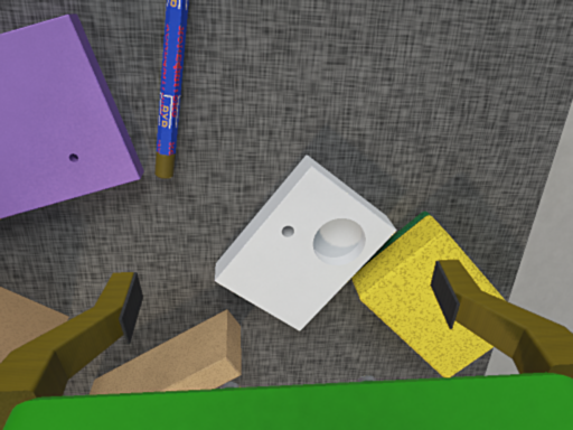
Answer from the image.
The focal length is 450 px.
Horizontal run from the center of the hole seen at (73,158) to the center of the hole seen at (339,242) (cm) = 16.1 centimetres
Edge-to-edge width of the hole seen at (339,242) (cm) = 3.3 centimetres
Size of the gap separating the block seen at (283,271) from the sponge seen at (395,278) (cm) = 0.8 centimetres
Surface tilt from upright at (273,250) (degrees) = 90 deg
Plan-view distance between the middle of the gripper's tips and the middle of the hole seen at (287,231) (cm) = 3.7 centimetres
